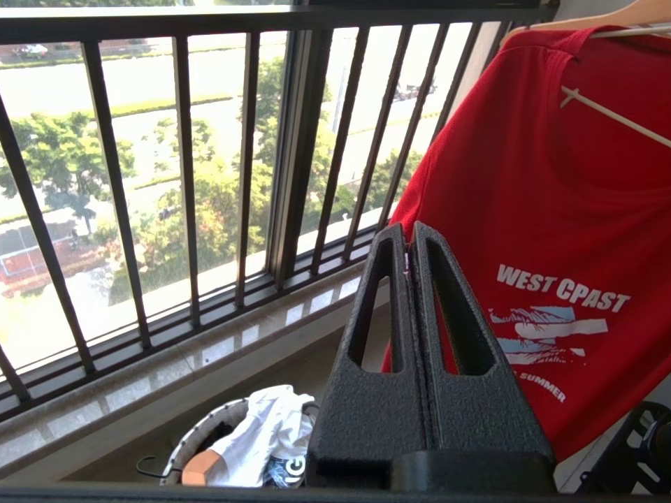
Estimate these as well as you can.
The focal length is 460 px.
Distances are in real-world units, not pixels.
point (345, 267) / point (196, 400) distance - 658 millimetres
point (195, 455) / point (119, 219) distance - 566 millimetres
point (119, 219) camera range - 1013 millimetres
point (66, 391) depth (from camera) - 1190 millimetres
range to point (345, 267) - 1668 millimetres
